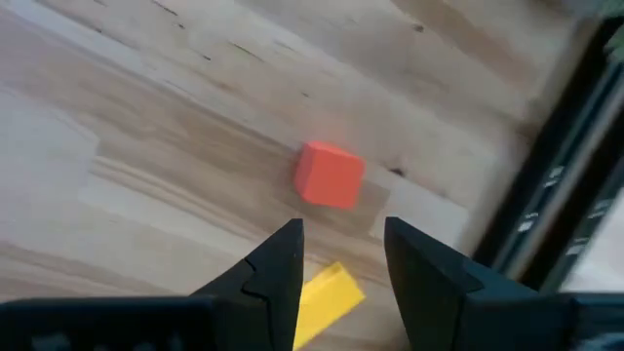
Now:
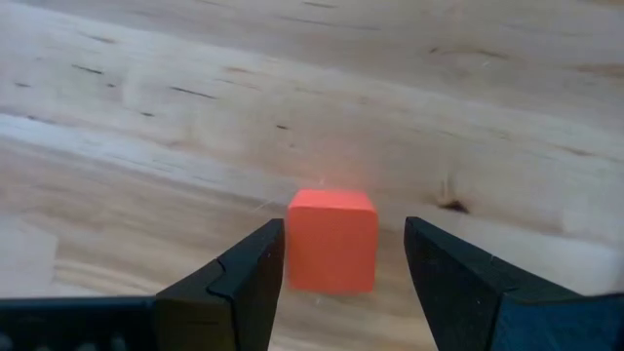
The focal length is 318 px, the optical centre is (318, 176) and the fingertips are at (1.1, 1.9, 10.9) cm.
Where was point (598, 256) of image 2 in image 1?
[459, 214]
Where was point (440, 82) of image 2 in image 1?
[407, 90]
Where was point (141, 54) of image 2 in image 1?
[213, 9]
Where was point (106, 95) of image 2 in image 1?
[175, 33]
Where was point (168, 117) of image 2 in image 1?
[222, 64]
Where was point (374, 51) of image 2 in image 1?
[375, 58]
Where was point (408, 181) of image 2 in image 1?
[374, 150]
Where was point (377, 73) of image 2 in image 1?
[373, 74]
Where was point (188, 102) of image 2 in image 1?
[241, 58]
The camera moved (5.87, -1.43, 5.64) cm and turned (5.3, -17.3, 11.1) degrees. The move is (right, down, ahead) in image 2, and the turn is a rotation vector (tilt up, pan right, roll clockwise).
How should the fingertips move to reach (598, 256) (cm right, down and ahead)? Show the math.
Match in image 1: (459, 214)
Lens distortion: small
With the camera's turn undone = (459, 214) rotated by (-5.3, 17.3, -11.1) degrees = (609, 211)
Disparity in y = 211 − 256 = -45 px
Pixels from centre = 211 − 176 = 35 px
Depth = (focal length × move down − pixels from centre × move ahead) ÷ disparity = (318 × (-1.43) − 35 × 5.64) ÷ (-45) = (-454.74 − 197.4) ÷ (-45) = -652.14 ÷ (-45) = 14.5 cm
Right of the camera = (x − centre x) × depth ÷ focal length = (598 − 318) × 14.5 ÷ 318 = 12.8 cm
Down from the camera = (y − centre y) × depth ÷ focal length = (256 − 176) × 14.5 ÷ 318 = 3.6 cm
Offset = (right, down, depth) − fingertips = (12.8, 3.6, 14.5) − (1.1, 1.9, 10.9) = (11.7, 1.7, 3.6) cm
Between the fingers? no
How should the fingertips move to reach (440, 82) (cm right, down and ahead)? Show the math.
Match in image 1: (407, 90)
Lens distortion: small
With the camera's turn undone = (407, 90) rotated by (-5.3, 17.3, -11.1) degrees = (501, 85)
Disparity in x = 501 − 440 = 61 px
Pixels from centre = 501 − 318 = 183 px
Depth = (focal length × move right − pixels from centre × move ahead) ÷ disparity = (318 × 5.87 − 183 × 5.64) ÷ 61 = (1866.66 − 1032.12) ÷ 61 = 834.54 ÷ 61 = 13.7 cm
Right of the camera = (x − centre x) × depth ÷ focal length = (440 − 318) × 13.7 ÷ 318 = 5.3 cm
Down from the camera = (y − centre y) × depth ÷ focal length = (82 − 176) × 13.7 ÷ 318 = -4.0 cm
Offset = (right, down, depth) − fingertips = (5.3, -4.0, 13.7) − (1.1, 1.9, 10.9) = (4.2, -5.9, 2.8) cm
Between the fingers? no
